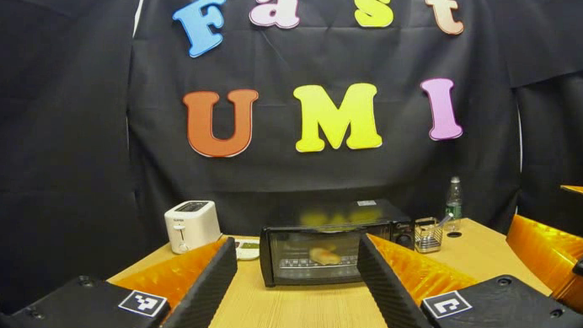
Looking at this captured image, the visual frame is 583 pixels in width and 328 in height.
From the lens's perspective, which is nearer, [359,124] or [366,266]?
[366,266]

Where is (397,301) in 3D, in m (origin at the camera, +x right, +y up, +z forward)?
(0.041, -0.065, 0.089)

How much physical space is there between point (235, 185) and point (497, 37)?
137.7 cm

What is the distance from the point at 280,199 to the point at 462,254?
0.64m

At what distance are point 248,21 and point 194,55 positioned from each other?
28.7 cm

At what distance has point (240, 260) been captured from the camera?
707mm

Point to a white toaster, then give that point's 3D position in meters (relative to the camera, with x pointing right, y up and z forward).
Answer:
[191,225], at (-0.271, -0.199, 0.688)

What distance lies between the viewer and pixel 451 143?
0.94 m

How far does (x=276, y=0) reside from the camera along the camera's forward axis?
3.208 feet

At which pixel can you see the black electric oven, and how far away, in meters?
(334, 250), 0.538 meters

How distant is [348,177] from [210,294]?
885mm

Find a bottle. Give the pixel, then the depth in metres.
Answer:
(454, 205), 0.724 metres

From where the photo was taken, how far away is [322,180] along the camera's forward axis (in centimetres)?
96.5

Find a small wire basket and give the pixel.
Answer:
(427, 234)

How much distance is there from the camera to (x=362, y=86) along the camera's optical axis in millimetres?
976

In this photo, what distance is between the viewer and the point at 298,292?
54.5 centimetres

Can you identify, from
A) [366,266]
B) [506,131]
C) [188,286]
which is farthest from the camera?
[506,131]

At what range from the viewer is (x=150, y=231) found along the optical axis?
1003 millimetres

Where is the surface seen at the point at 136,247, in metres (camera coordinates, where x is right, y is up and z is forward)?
(-0.636, -0.420, 0.942)

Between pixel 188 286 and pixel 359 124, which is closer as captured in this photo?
pixel 188 286

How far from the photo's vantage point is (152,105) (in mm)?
965
